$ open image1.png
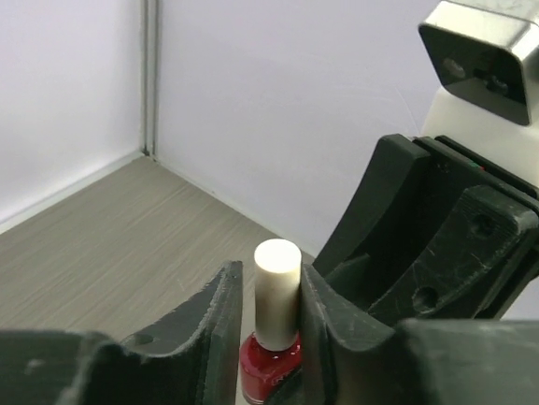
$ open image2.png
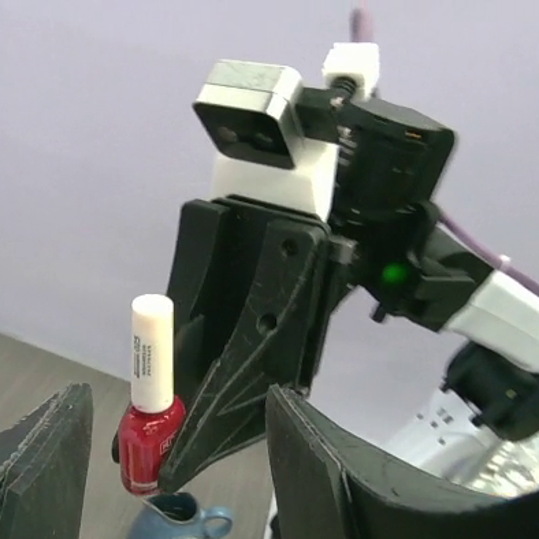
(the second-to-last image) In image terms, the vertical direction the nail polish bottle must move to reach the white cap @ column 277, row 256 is up.
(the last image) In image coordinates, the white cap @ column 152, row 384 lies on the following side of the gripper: left.
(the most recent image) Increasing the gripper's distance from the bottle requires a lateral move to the right.
